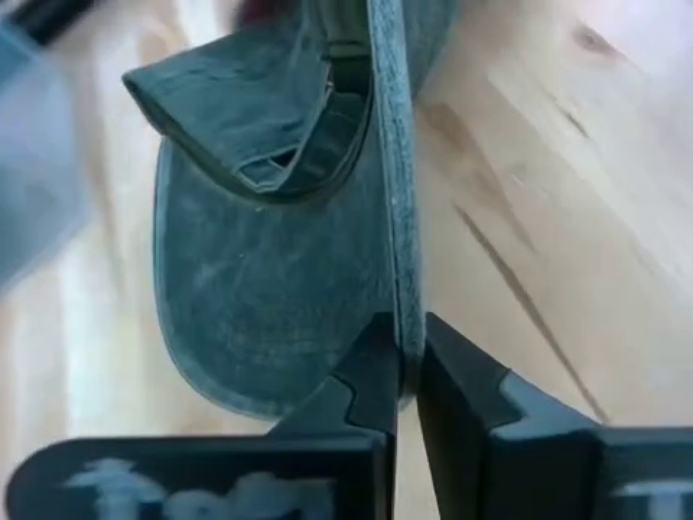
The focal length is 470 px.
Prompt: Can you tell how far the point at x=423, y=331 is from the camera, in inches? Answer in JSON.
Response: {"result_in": 3.5}

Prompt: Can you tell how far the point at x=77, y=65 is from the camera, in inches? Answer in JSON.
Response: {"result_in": 16.2}

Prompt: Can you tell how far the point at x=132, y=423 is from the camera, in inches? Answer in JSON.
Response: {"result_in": 8.8}

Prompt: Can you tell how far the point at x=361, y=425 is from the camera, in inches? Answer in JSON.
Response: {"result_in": 2.3}

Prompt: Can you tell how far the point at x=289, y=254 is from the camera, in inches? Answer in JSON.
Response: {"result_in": 6.9}

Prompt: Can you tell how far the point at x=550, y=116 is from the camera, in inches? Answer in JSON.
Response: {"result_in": 7.2}

